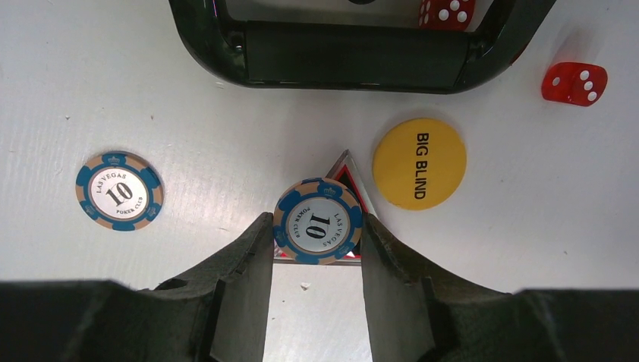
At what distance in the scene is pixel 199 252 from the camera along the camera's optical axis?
0.575ft

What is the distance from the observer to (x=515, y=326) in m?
0.034

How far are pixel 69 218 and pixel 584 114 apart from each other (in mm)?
267

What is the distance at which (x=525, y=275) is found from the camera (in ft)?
0.635

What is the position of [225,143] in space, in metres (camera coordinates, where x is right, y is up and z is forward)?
(-0.045, 0.018, 0.157)

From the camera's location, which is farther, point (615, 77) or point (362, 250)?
point (615, 77)

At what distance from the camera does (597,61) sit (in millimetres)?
156

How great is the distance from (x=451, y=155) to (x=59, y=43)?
18.5 centimetres

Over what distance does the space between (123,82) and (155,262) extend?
9.3 cm

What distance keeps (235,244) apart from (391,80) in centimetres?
9.1

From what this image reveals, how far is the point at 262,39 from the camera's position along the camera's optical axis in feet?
0.407

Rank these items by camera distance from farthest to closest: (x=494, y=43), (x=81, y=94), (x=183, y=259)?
1. (x=183, y=259)
2. (x=81, y=94)
3. (x=494, y=43)

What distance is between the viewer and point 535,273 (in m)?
0.194

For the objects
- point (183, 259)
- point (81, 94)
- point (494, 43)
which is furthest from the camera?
point (183, 259)

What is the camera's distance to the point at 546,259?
19.1cm

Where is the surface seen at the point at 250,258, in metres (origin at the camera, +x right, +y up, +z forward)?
(-0.019, -0.022, 0.092)

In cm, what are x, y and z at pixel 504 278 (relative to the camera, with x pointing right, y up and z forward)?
(11.1, -5.8, 19.3)

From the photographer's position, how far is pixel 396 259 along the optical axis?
0.090 metres

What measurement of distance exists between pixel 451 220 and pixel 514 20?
0.329 ft

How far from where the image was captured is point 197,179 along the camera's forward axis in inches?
6.39

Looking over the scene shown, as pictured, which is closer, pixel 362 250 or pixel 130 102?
pixel 362 250

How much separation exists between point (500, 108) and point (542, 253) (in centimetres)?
9.4

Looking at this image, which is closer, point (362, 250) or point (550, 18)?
point (362, 250)
